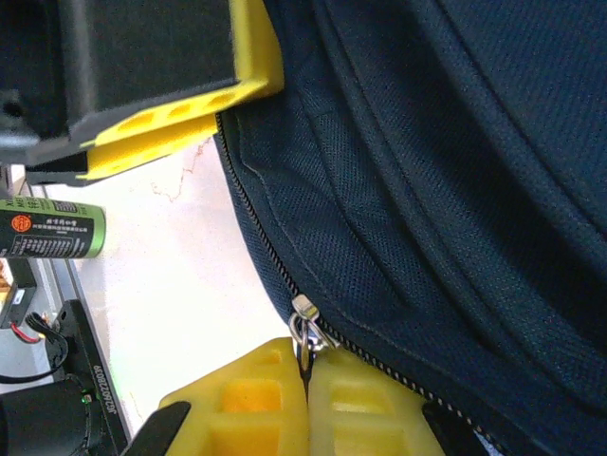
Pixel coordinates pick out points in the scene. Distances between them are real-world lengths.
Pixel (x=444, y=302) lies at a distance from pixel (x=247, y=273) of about 0.146 m.
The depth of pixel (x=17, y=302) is 0.403 m.
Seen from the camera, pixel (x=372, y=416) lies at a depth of 0.060 m.
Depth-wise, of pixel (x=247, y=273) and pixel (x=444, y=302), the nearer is pixel (x=444, y=302).
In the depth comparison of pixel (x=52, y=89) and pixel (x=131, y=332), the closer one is pixel (x=52, y=89).
